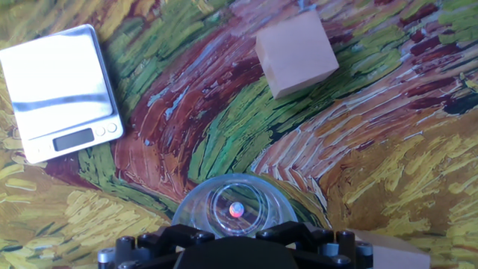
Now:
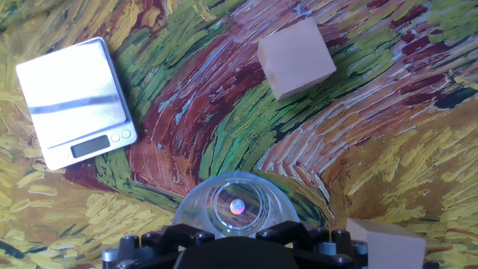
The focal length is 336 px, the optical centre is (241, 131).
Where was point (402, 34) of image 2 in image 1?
[411, 33]
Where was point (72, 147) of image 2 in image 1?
[54, 139]
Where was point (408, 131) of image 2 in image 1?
[414, 136]
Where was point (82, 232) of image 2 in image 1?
[61, 231]
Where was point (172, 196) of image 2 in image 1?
[159, 196]
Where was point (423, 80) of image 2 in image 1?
[432, 83]
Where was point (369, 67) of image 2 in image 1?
[374, 67]
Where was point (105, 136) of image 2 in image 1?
[90, 129]
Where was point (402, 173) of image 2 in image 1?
[407, 182]
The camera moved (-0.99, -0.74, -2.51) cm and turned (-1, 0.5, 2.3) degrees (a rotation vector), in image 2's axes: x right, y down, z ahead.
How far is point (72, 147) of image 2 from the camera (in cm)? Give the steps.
Match in image 1: (54, 139)
Lens distortion: small
With the camera's turn undone = (54, 139) rotated by (1, -0.5, -2.3) degrees = (51, 141)
Parallax in x = 51 − 72 = -21 px
Pixels from centre = 51 − 241 = -190 px
Depth = (focal length × move right − pixels from centre × move ahead) / parallax = (336 × (-0.99) − (-190) × (-2.51)) / (-21) = (-332.64 − 476.9) / (-21) = -809.54 / (-21) = 38.5 cm
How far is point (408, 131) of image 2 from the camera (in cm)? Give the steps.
Match in image 1: (414, 136)
Lens distortion: small
With the camera's turn undone = (414, 136) rotated by (1, -0.5, -2.3) degrees = (410, 123)
Parallax in y = 123 − 131 = -8 px, too small to triangulate
Estimated depth ≈ 38.7 cm
